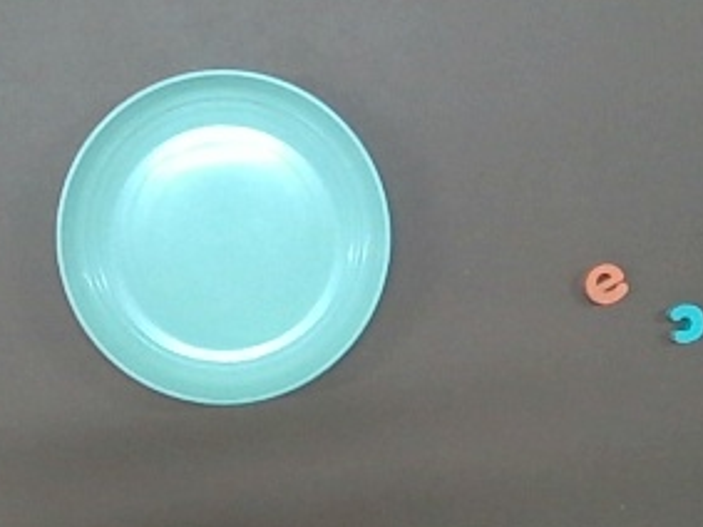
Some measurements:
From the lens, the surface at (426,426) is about 618 millimeters away.
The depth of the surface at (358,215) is 586 millimeters.
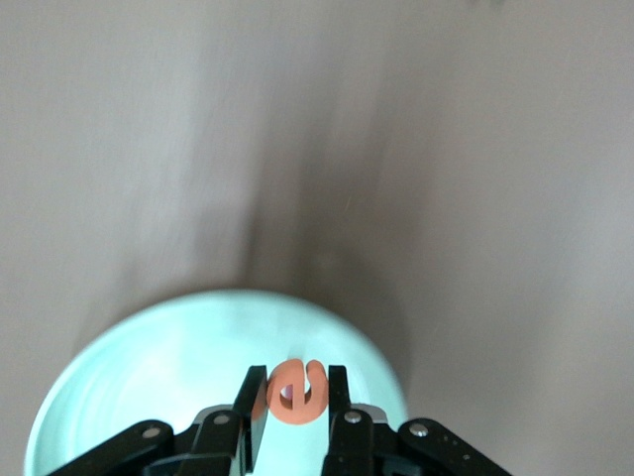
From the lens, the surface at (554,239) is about 240 millimeters away.
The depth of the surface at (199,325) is 200 millimeters.
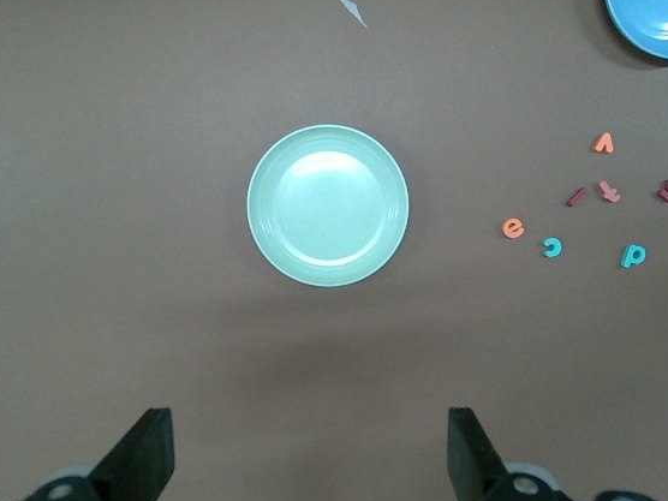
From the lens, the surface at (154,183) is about 586 millimeters away.
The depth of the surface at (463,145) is 586 millimeters.
